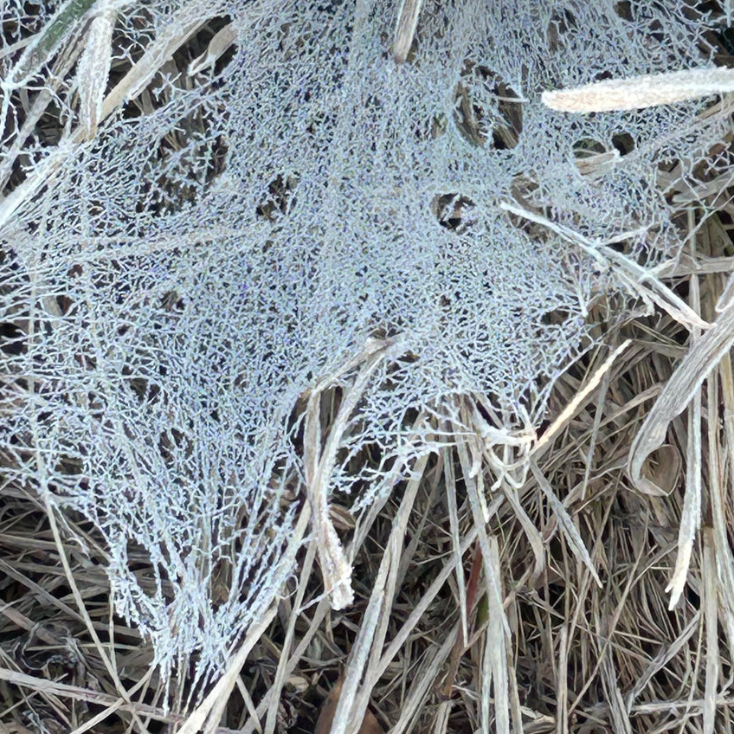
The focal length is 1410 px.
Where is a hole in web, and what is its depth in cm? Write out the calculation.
Pixel: (488, 110)
Endpoints: (472, 67), (503, 149)
Apparent size = √((503 - 472)² + (149 - 67)²) = 88 px
True size ≈ 1.6 cm
Depth = focal length · true size / apparent size = 1410 · 1.6 / 88 = 25.6 cm
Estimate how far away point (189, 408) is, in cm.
24.5
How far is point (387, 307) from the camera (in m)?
0.243
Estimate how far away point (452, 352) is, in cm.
23.8
